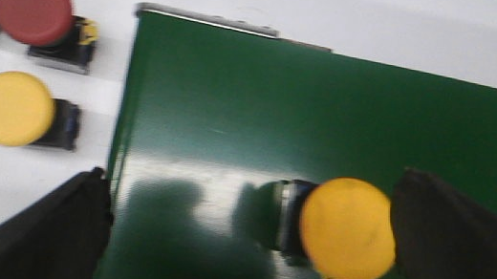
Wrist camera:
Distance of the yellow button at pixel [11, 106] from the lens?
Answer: 23.4 centimeters
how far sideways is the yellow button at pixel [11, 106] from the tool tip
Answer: Left: 11.7 centimeters
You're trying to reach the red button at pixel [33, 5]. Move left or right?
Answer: Left
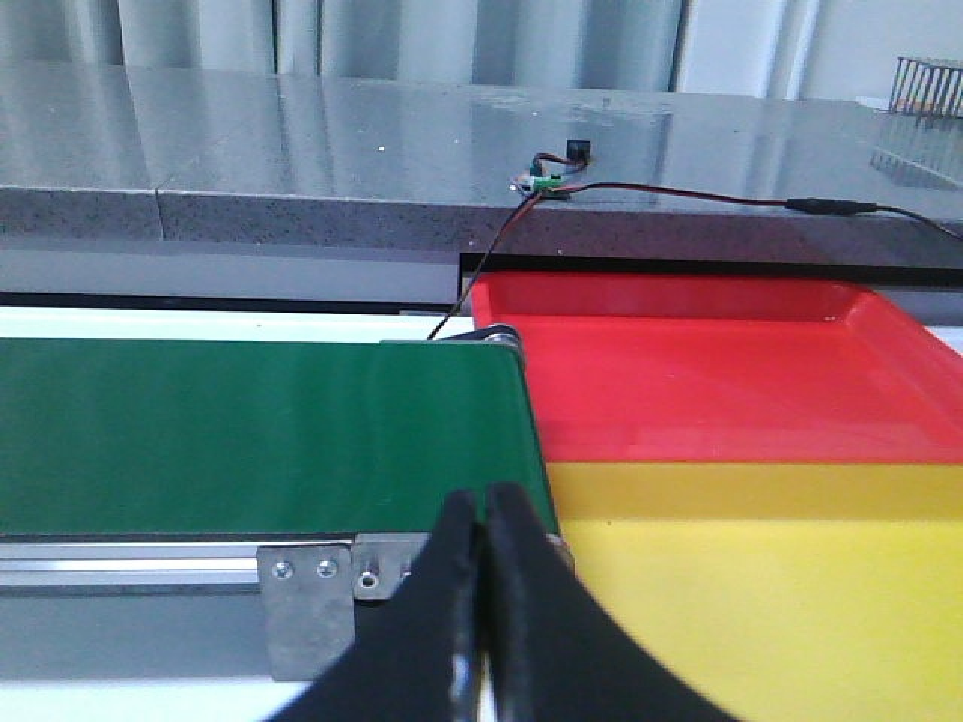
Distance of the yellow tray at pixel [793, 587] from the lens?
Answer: 34.5 centimeters
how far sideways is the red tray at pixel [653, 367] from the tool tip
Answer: Right: 12.6 centimeters
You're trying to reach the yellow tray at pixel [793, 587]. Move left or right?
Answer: Right
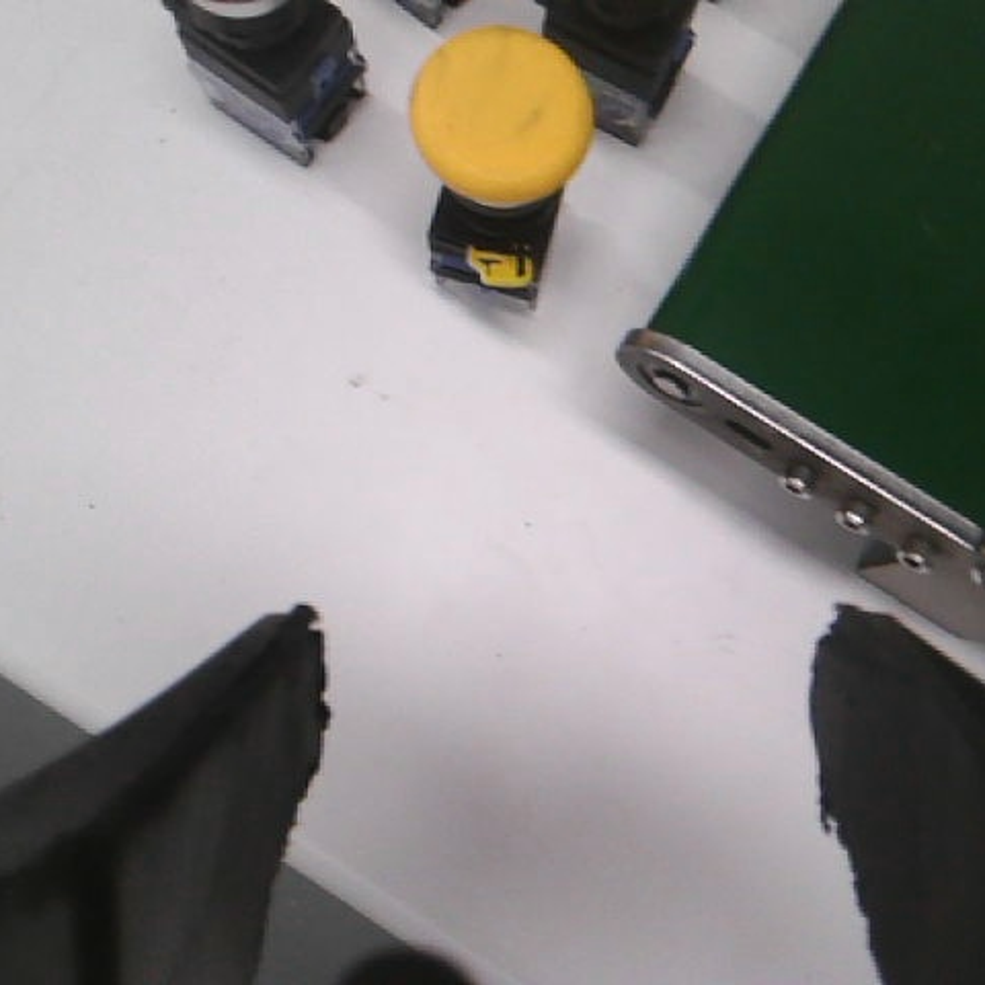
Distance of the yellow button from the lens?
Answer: 21.1 centimeters
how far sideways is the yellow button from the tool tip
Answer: Left: 1.3 centimeters
